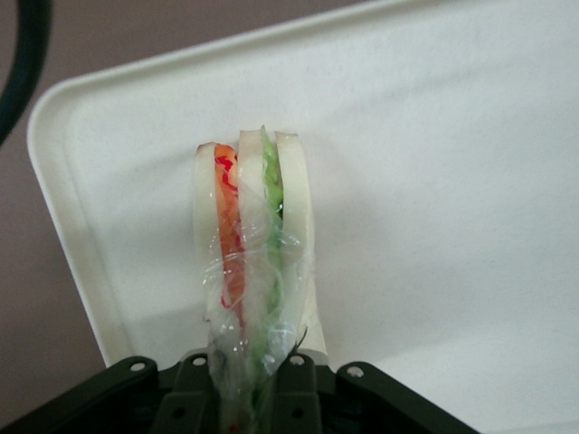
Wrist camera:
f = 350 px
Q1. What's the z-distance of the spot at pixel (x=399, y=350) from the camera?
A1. 20.5 cm

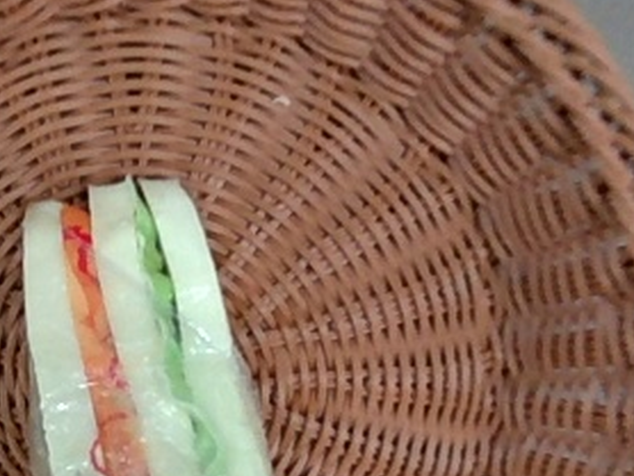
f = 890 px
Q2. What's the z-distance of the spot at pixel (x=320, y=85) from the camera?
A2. 26.6 cm

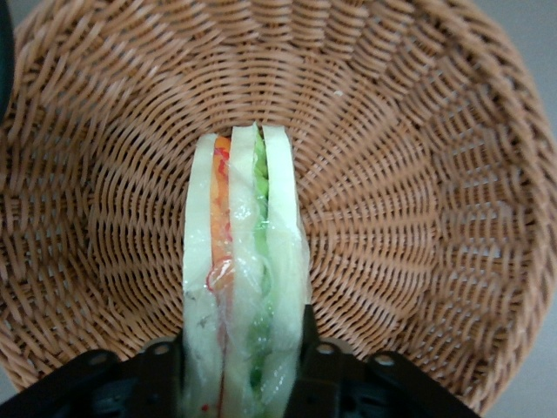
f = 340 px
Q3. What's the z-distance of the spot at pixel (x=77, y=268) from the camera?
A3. 20.3 cm

